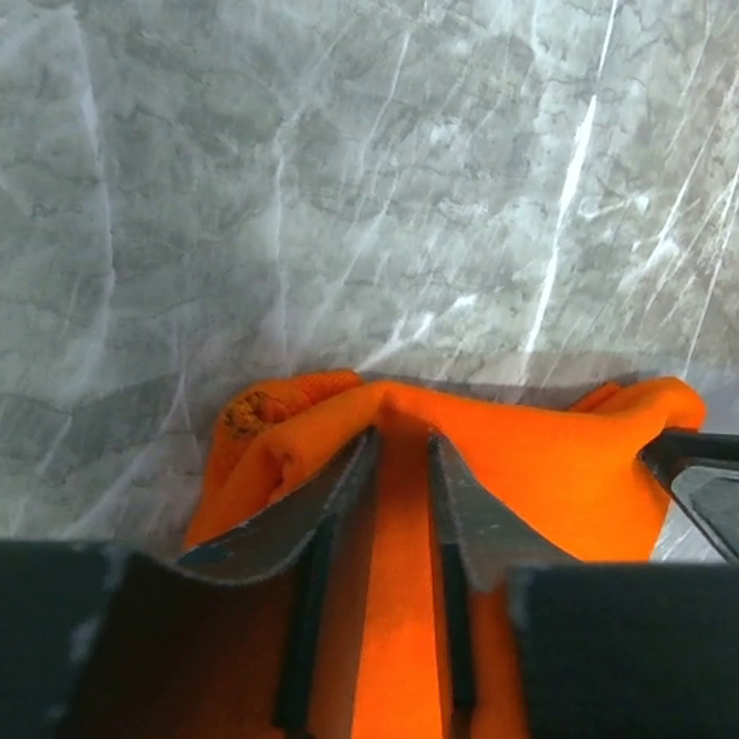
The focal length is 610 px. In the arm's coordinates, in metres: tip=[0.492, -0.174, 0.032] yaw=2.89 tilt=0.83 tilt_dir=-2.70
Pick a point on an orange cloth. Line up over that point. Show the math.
Orange cloth: at (568, 470)
Going straight down, the gripper lands at: (400, 445)
Offset right in the picture ≈ 0.060 m
Offset up in the picture ≈ -0.027 m
Picture right, in the arm's axes = (cos(yaw), sin(yaw)) = (cos(2.89), sin(2.89)) = (-0.969, 0.249)
Picture up, in the arm's axes = (-sin(yaw), cos(yaw)) = (-0.249, -0.969)
Move = offset right * picture right + offset up * picture up = 0.060 * (-0.969, 0.249) + (-0.027) * (-0.249, -0.969) = (-0.051, 0.041) m
New position = tip + move = (0.492, -0.174) + (-0.051, 0.041) = (0.441, -0.133) m
Length of the move = sqrt((-0.051)^2 + 0.041^2) = 0.065 m
Already lined up (within 0.02 m)? 0.065 >= 0.02, so no
